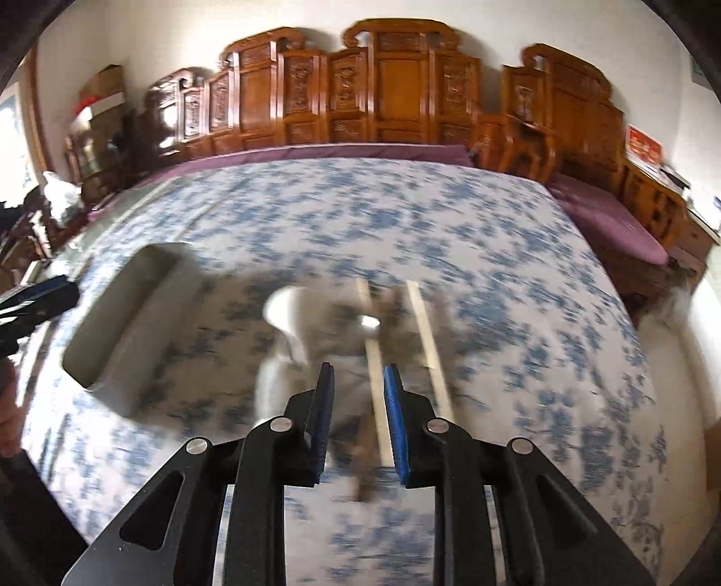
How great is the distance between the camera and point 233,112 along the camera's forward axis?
1097 millimetres

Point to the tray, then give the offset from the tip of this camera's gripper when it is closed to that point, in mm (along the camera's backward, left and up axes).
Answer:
[121, 316], offset (-138, 315, 21)

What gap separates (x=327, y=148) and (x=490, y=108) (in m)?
0.76

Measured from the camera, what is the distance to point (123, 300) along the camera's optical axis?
27.0 centimetres

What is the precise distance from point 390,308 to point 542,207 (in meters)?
0.41

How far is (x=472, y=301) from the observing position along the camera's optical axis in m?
0.27

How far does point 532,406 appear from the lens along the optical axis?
0.19m

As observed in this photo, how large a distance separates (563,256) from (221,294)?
0.47 meters

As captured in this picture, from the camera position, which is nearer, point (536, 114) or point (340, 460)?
point (340, 460)

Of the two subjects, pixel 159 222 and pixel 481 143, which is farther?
pixel 481 143

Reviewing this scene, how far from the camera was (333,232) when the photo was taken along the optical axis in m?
0.37

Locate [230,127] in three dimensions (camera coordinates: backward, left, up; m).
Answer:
(-1.147, 0.687, 0.942)

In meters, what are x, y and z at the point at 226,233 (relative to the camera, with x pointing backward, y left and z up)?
(-0.388, 0.206, 0.110)

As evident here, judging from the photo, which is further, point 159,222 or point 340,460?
point 159,222

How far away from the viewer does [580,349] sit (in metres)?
0.22

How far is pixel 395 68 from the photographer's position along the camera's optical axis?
87.4 cm

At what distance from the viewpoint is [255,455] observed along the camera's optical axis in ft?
0.20

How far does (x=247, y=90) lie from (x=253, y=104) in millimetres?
100
